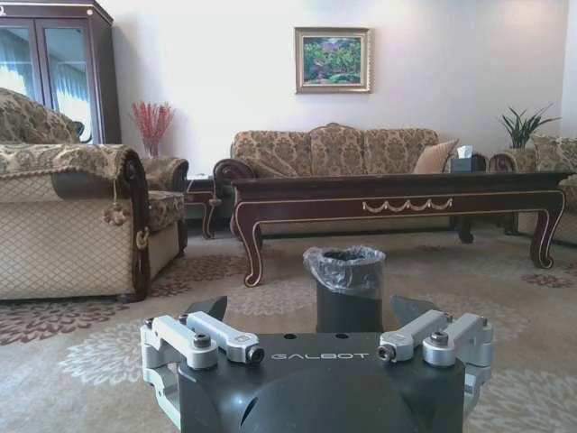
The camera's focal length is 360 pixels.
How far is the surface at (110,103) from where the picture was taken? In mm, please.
Around 3381 mm

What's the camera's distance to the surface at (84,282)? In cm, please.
Around 147.9 cm

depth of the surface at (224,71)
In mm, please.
Around 3629 mm

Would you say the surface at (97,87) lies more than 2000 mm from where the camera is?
Yes

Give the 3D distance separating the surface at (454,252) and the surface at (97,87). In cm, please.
Around 324.6 cm

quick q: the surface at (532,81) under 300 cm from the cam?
No

